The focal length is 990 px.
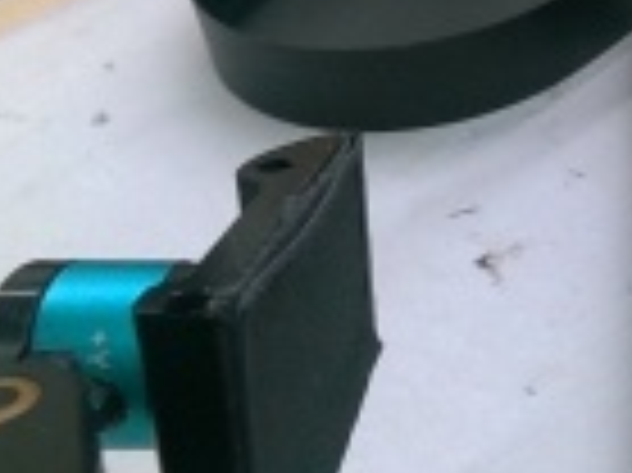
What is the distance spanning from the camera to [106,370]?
0.090m

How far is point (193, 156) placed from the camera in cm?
32.4

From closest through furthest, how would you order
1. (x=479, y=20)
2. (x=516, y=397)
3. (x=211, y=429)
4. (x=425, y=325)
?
(x=211, y=429)
(x=516, y=397)
(x=425, y=325)
(x=479, y=20)

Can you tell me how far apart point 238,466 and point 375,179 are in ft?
0.703

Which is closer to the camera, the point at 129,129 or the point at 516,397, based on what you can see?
the point at 516,397

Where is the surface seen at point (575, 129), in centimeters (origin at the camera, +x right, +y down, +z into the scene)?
(7.6, -3.2, 28.6)

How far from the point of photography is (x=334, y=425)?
100 millimetres

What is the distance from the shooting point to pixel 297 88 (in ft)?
1.018

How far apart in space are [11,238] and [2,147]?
0.051 m

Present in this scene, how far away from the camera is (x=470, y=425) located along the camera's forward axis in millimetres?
218

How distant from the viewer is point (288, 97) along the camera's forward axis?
315 millimetres

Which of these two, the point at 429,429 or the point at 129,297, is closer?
the point at 129,297

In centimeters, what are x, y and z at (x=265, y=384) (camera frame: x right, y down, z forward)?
(-0.4, 1.2, 8.4)

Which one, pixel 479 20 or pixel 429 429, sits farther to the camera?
pixel 479 20

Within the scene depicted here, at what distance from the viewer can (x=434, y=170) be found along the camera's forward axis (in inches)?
11.38

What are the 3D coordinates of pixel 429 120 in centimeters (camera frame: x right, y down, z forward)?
(3.5, -3.5, 30.3)

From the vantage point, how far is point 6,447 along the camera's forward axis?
0.235 ft

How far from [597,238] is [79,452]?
7.89 inches

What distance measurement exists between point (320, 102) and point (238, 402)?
235mm

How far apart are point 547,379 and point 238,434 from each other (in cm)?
15.2

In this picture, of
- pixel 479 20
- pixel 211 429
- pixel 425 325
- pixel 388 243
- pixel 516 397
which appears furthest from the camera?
pixel 479 20

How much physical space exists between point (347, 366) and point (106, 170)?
0.774ft

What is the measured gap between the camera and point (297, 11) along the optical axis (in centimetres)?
37.7
